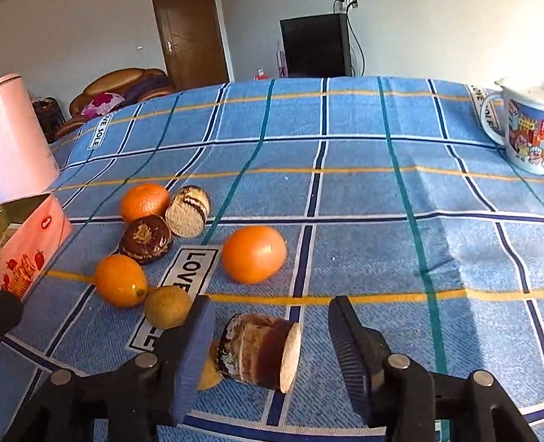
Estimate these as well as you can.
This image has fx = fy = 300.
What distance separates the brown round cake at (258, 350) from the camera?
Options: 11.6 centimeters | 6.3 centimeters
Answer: 11.6 centimeters
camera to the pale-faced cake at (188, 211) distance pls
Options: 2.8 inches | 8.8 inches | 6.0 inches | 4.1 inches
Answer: 8.8 inches
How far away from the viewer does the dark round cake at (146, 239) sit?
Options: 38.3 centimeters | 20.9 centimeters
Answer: 20.9 centimeters
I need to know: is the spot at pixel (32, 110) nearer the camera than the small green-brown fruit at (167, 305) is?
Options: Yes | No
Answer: No
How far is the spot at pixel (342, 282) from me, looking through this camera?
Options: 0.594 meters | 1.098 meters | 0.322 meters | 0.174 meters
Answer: 0.174 meters
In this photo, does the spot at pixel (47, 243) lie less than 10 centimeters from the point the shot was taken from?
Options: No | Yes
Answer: No
